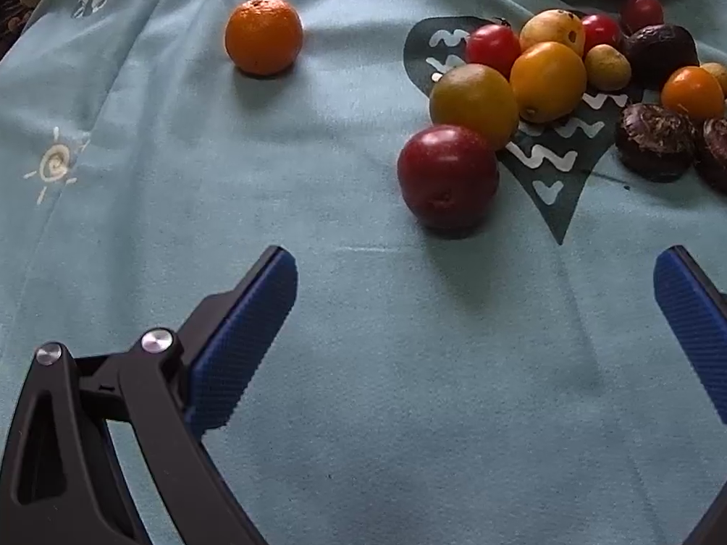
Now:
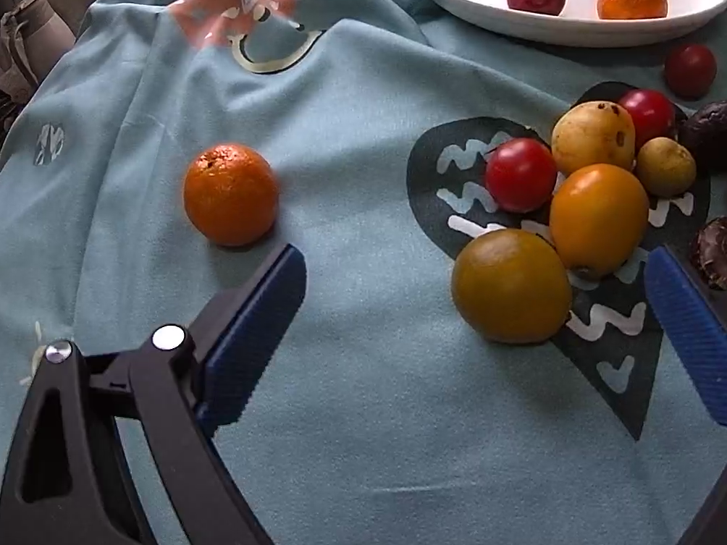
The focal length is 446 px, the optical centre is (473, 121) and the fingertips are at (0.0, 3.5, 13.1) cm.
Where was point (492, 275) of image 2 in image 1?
[463, 85]
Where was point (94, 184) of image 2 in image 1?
[136, 27]
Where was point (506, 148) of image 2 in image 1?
[485, 27]
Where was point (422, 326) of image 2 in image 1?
[401, 135]
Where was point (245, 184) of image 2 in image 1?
[282, 20]
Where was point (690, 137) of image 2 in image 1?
[628, 49]
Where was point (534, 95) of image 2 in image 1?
[512, 6]
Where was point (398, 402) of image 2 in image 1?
[373, 184]
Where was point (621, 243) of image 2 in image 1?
[561, 97]
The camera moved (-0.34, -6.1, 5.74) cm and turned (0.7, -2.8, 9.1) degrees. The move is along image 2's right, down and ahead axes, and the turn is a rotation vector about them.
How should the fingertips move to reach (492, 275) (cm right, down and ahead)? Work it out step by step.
Match in image 1: (463, 85)
Lens distortion: small
Corrected for the turn = (463, 85) rotated by (-0.7, 2.8, -9.1) degrees = (480, 91)
Disparity in y = 91 − 275 = -184 px
Pixels from centre = 91 − 121 = -30 px
Depth = (focal length × move down − pixels from centre × move ahead) ÷ disparity = (446 × (-6.1) − (-30) × 5.74) ÷ (-184) = (-2720.6 − (-172.2)) ÷ (-184) = -2548.4 ÷ (-184) = 13.8 cm
Right of the camera ≈ 0.6 cm
Down from the camera ≈ 5.0 cm
From the fingertips = (right, down, depth) − fingertips = (0.6, 5.0, 13.8) − (0.0, 3.5, 13.1) = (0.6, 1.5, 0.7) cm
Between the fingers? maybe
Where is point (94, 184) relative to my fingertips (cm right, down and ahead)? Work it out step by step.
Match in image 1: (136, 27)
Lens distortion: too large to triangulate
Depth by eye ≈ 19.0 cm
Right of the camera ≈ -22.4 cm
Down from the camera ≈ 3.7 cm
From the fingertips = (right, down, depth) − fingertips = (-22.4, 3.7, 19.0) − (0.0, 3.5, 13.1) = (-22.4, 0.2, 5.9) cm
Between the fingers? no
